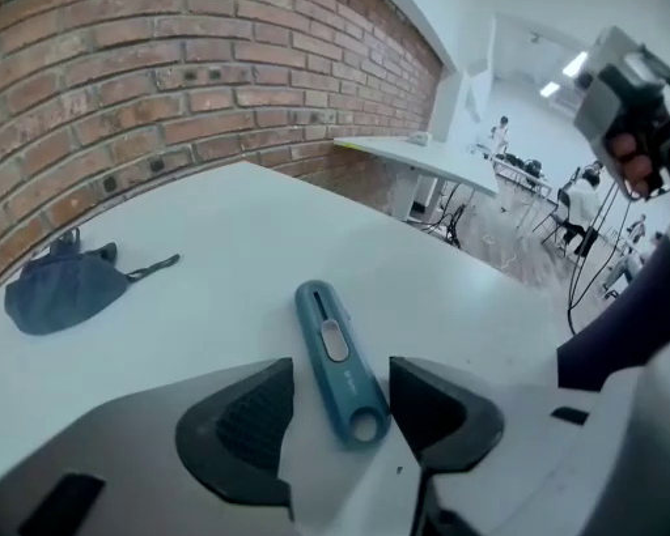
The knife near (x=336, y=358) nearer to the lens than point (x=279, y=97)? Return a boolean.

True

